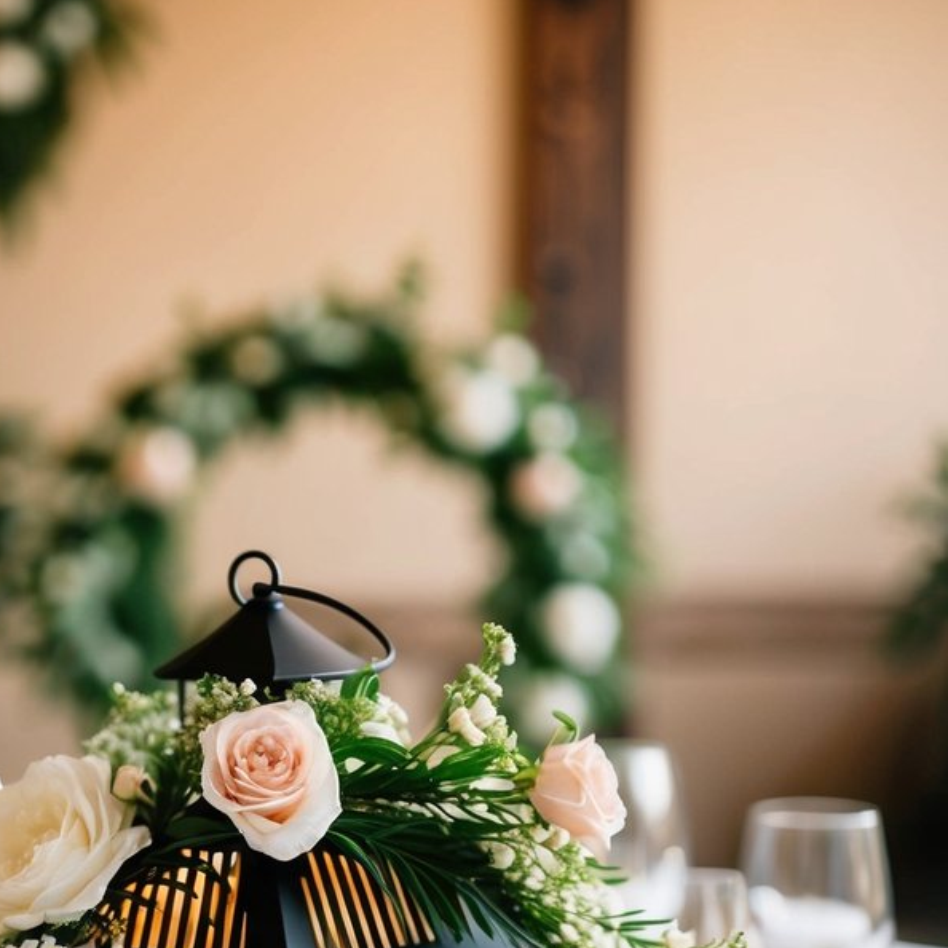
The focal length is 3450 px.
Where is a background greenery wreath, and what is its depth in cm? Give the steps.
Pixel: (420, 414)
Endpoints: (59, 484), (624, 497)
Size in pixels = √((624 − 59)² + (497 − 484)²) = 565 px
True size ≈ 52.5 cm
Distance from the camera = focal length × true size / size in pixels = 3450 × 52.5 / 565 = 320.6 cm
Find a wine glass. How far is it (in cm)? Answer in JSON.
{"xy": [816, 921], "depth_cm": 155.9}
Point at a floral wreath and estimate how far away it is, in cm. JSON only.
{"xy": [63, 942], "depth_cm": 115.0}
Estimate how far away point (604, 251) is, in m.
3.642
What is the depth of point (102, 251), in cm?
368.0
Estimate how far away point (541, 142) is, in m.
3.639
